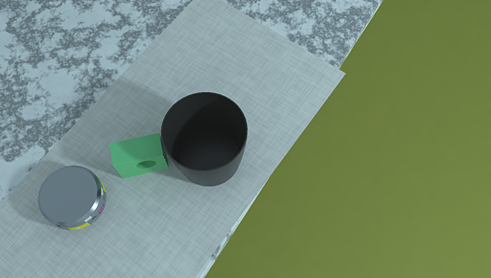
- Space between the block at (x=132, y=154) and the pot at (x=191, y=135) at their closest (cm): 1 cm
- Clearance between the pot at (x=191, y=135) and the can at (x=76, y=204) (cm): 10 cm
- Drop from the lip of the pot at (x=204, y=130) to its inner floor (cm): 9 cm
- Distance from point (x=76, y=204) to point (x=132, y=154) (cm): 10 cm
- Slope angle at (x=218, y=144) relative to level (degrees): 0 degrees
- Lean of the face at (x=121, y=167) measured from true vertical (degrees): 1 degree
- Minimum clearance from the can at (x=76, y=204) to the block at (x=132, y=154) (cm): 3 cm
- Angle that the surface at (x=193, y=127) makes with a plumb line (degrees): 8 degrees
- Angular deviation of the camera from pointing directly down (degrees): 23 degrees
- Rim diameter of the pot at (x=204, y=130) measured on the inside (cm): 11 cm
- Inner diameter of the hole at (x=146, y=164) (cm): 3 cm
